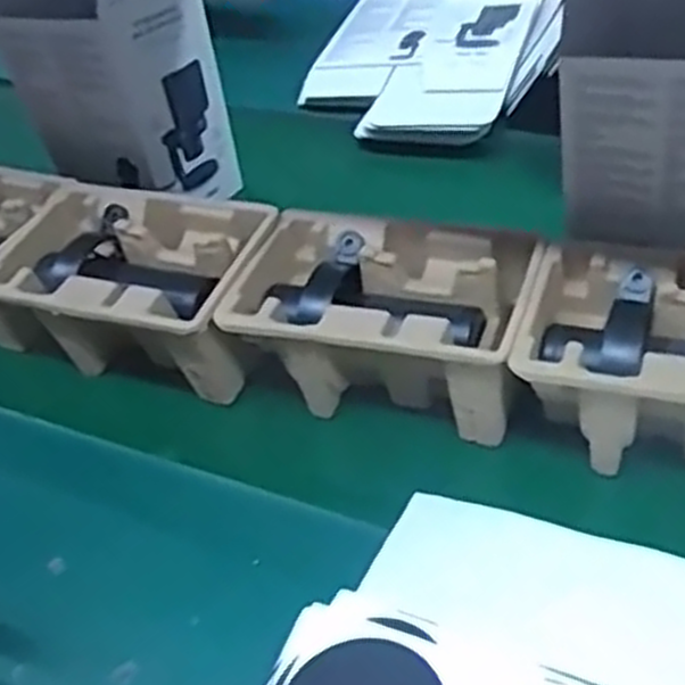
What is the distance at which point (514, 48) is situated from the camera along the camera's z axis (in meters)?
1.074

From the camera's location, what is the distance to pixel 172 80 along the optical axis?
2.840 ft

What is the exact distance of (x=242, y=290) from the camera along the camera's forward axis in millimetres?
698

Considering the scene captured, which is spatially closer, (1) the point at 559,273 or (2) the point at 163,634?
(2) the point at 163,634

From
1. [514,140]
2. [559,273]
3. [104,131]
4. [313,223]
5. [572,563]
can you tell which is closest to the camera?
[572,563]

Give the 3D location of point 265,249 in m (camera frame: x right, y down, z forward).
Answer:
(-0.062, -0.076, 0.729)

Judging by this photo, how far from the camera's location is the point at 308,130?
3.500ft

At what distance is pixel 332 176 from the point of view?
1.093 metres

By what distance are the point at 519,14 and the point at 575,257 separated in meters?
0.587

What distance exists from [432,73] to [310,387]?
53.6cm

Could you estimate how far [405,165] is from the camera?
1.017 meters

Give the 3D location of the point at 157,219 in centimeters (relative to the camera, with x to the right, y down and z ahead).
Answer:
(-15.8, -10.6, 77.4)

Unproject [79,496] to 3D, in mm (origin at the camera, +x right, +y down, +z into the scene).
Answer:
(-202, 118, 701)

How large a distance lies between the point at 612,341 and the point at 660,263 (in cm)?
8.4

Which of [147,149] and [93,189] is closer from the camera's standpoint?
[93,189]

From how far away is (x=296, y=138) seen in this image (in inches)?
42.02

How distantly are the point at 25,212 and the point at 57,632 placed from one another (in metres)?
0.392

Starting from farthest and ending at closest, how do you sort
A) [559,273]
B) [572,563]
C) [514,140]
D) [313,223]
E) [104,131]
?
1. [514,140]
2. [104,131]
3. [313,223]
4. [559,273]
5. [572,563]

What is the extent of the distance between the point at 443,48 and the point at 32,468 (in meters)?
0.695

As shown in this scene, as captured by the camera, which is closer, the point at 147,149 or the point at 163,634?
the point at 163,634

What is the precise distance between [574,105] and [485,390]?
22.0cm

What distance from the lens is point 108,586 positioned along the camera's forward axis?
0.641m

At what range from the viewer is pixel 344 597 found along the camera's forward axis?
0.574 m
